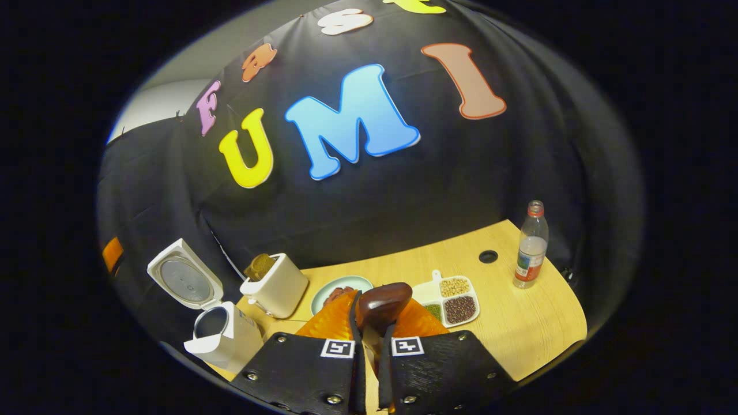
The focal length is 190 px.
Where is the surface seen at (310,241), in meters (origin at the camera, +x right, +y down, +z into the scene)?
(-0.212, 0.122, 0.635)

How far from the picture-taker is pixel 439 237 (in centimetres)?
53.0

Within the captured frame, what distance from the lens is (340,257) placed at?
642 millimetres

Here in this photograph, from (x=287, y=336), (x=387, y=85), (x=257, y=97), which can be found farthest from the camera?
(x=257, y=97)

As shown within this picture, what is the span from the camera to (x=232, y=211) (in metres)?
0.661

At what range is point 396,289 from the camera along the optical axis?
3.60 inches

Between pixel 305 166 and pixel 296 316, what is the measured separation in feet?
1.719

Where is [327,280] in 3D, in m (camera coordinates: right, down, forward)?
(-0.144, 0.268, 0.589)

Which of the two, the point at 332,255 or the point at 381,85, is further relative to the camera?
the point at 332,255

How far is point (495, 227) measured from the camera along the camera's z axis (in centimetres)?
47.3

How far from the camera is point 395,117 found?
0.396 m

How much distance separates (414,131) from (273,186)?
48.3 cm

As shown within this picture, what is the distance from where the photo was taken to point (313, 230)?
608 millimetres

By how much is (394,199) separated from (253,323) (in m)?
0.600

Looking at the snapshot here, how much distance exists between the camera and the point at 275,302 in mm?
430

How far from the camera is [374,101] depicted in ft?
1.271

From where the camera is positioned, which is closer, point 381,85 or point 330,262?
point 381,85

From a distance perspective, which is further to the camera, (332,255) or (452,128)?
(332,255)

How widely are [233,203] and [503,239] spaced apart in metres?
0.992

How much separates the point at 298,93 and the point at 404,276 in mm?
684

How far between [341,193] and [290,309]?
1.448 feet

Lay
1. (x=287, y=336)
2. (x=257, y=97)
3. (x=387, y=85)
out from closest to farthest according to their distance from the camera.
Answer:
1. (x=287, y=336)
2. (x=387, y=85)
3. (x=257, y=97)

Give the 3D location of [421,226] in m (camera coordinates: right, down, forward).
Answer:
(0.149, 0.049, 0.520)
